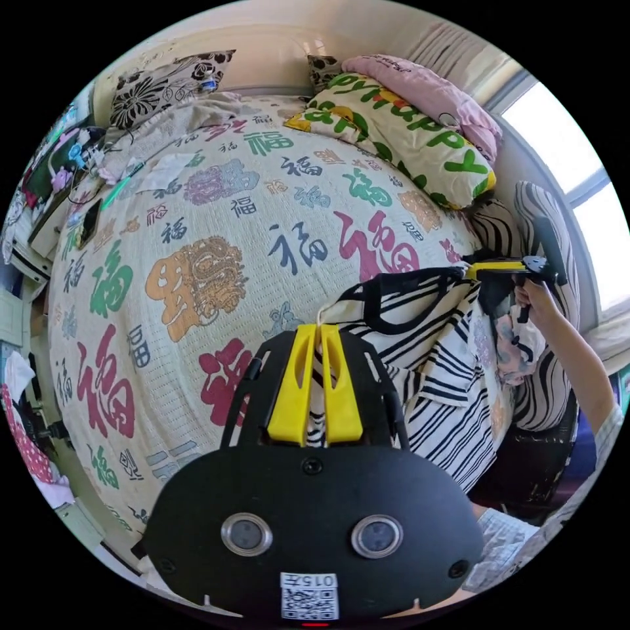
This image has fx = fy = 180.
How far is the surface at (325, 185) away from the surface at (234, 353) in millimetres? Use a full sentence.
=> The surface at (325, 185) and the surface at (234, 353) sit about 405 mm from each other.
Which of the surface at (340, 249) and the surface at (234, 353) is at the greater distance from the camera? Use a full sentence.
=> As for the surface at (340, 249) and the surface at (234, 353), the farther away is the surface at (340, 249).
I want to know how far the surface at (356, 227) is from the camera. Report lengths in millimetres. Use a full sentence.
=> Measured from the camera, the surface at (356, 227) is 350 mm away.
Compute the norm of the vector from the surface at (340, 249) to the surface at (392, 258). Report lengths in millimetres. Use a full sentence.
=> Going straight from the surface at (340, 249) to the surface at (392, 258) covers 117 mm.
how far behind the surface at (325, 185), depth-wise, is the surface at (384, 167) in millimetres? Use a full sentence.
=> The surface at (384, 167) is more remote from the camera than the surface at (325, 185) by 101 mm.
How much is the distance from the surface at (356, 227) to the surface at (384, 167) in millimetres? Use a full sentence.
=> In the real scene, the surface at (356, 227) and the surface at (384, 167) are separated by 364 mm, point to point.
Which sits further from the lens, the surface at (455, 195) or the surface at (392, 258)? Use a full sentence.
=> Seen from the camera, of the surface at (392, 258) and the surface at (455, 195) the further one is the surface at (455, 195).
